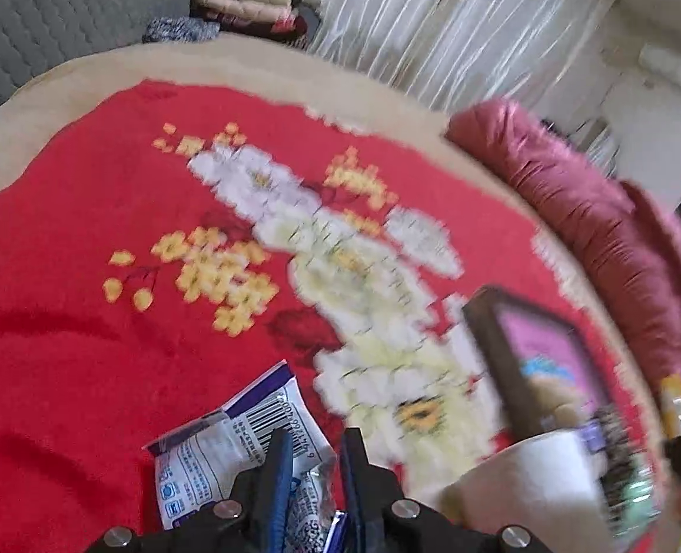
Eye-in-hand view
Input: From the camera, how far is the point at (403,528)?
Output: 64 mm.
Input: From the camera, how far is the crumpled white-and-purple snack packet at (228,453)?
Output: 108 mm.
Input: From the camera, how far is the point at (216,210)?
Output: 299 mm.
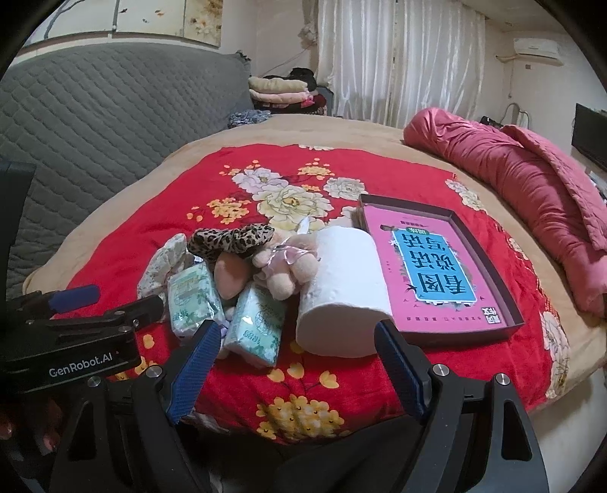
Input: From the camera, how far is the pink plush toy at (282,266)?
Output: 206 mm.
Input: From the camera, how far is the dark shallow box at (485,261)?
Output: 306 mm.
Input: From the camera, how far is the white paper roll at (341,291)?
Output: 185 mm.
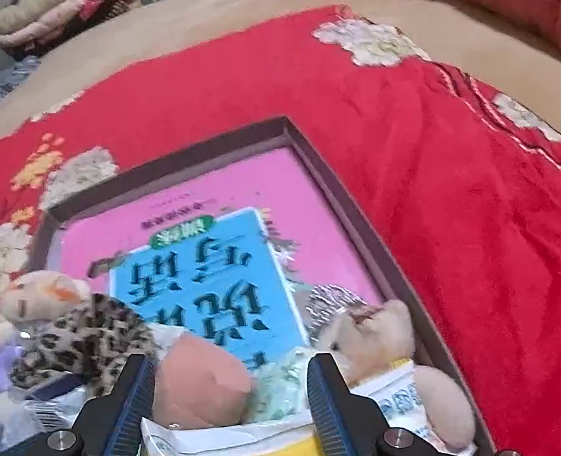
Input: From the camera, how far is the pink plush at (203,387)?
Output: 133 mm.
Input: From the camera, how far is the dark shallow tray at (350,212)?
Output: 229 mm.
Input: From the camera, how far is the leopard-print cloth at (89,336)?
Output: 154 mm.
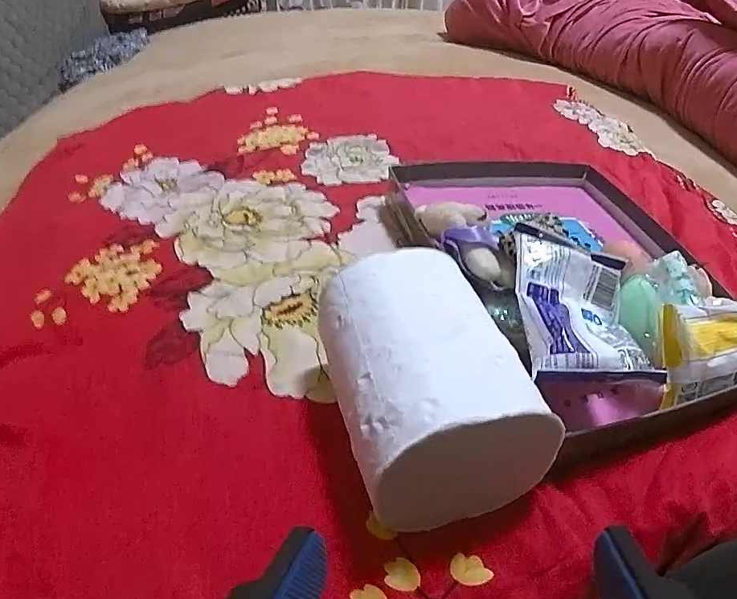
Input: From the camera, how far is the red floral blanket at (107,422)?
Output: 267 mm.
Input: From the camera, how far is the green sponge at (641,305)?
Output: 263 mm.
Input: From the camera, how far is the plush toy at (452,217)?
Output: 323 mm.
